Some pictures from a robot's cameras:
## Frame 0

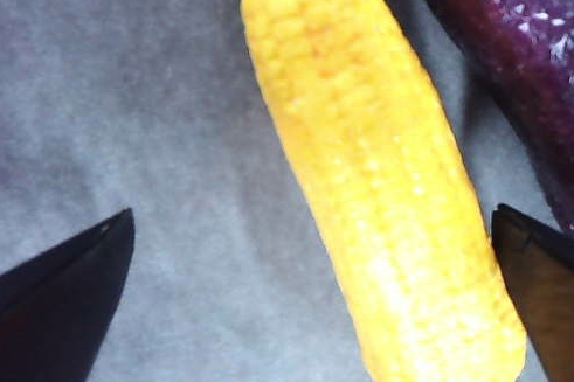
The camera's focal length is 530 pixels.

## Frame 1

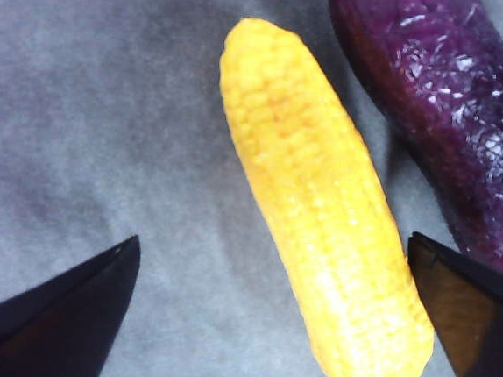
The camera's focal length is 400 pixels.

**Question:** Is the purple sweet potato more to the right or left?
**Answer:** Right.

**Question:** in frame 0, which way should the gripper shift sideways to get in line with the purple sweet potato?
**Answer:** Right.

